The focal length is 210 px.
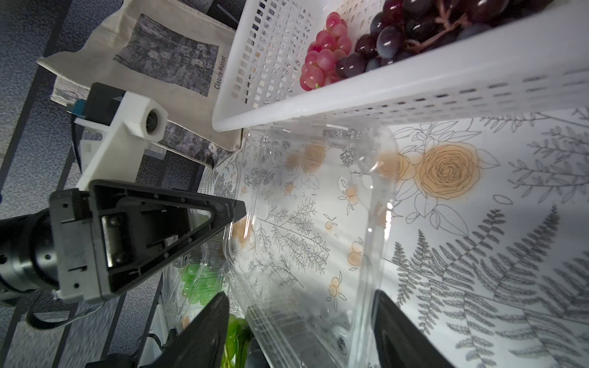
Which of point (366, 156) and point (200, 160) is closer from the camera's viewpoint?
point (366, 156)

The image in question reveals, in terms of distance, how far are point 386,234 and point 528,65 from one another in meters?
0.136

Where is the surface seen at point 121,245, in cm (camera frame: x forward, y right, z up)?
(12.6, -10.7, -3.4)

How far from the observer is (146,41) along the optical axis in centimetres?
44.1

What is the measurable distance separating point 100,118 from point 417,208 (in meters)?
0.253

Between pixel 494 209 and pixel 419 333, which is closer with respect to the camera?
pixel 419 333

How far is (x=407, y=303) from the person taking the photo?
14.8 cm

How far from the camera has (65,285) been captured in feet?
0.390

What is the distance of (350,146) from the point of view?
22.3cm

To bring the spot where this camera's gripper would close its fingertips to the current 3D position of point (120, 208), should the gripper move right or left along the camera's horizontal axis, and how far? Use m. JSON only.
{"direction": "left", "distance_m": 0.109}

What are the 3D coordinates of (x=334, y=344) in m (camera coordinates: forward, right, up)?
(0.182, 0.033, -0.131)

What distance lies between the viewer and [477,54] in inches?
2.40

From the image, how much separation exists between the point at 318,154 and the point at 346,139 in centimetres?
4.1

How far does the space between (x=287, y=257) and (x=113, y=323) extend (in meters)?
0.657

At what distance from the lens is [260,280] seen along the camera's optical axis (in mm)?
281

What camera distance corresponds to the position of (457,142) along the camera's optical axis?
0.492 feet

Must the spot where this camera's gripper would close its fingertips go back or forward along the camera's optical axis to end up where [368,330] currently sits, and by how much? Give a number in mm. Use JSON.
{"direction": "forward", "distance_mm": 68}

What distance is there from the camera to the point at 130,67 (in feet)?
1.302

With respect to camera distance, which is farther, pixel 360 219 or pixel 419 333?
pixel 360 219

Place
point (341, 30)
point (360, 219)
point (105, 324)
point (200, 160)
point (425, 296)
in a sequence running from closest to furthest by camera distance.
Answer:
point (425, 296) → point (360, 219) → point (341, 30) → point (200, 160) → point (105, 324)

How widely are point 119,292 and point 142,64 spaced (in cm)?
45.4

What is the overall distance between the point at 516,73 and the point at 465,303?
0.125 m

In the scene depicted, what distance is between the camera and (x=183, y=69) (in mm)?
450

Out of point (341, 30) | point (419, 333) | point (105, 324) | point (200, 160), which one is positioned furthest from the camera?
point (105, 324)

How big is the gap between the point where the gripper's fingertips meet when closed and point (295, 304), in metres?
0.149

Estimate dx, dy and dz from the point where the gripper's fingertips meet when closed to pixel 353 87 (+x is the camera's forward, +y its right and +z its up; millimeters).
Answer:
(-1, 25, 93)

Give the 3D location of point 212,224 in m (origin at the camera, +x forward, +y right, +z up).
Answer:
(0.155, -0.064, -0.027)
